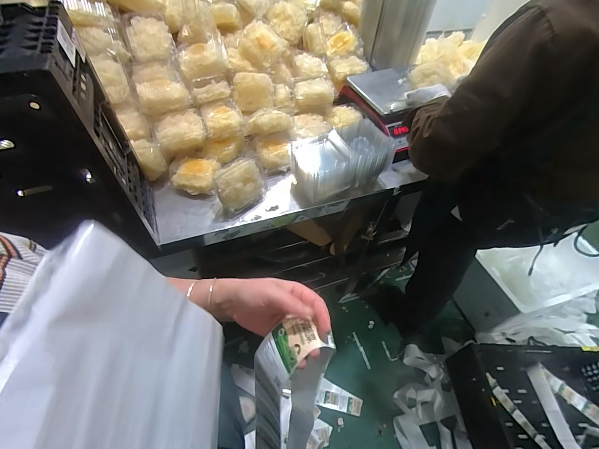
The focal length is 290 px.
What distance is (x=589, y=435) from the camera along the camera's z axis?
110.9 cm

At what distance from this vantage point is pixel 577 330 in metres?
1.40

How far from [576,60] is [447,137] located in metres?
0.19

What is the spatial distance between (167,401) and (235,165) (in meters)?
0.53

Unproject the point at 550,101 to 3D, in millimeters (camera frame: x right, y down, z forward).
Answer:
(388, -191, 455)

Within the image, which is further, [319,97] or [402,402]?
[402,402]

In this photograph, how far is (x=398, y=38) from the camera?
3.676ft

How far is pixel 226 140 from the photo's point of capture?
76.6 cm

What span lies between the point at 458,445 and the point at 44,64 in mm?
1506

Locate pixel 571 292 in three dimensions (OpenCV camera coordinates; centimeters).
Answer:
(108.5, 27.1, 117.3)

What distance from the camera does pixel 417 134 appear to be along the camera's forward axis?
61.8cm

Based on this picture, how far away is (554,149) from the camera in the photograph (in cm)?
50.1

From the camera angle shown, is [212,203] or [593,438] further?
[593,438]

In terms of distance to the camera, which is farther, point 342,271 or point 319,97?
point 342,271

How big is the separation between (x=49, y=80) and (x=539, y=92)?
2.167ft

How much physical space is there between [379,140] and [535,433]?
1.27 meters

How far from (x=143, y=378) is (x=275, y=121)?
2.247 feet

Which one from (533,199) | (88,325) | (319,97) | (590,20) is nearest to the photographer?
(88,325)

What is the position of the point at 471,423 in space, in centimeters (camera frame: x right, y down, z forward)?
(65.4, 75.7, 111.8)

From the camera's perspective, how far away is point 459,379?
47.59 inches

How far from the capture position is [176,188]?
2.433ft

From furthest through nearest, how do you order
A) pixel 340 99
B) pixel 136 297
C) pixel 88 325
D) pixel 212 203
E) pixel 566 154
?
pixel 340 99 → pixel 212 203 → pixel 566 154 → pixel 136 297 → pixel 88 325

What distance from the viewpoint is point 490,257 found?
1.47 m
